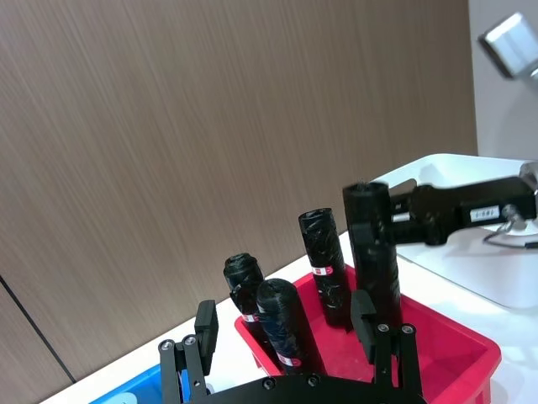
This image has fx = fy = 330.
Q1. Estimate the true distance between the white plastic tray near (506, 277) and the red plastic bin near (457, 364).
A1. 121 mm

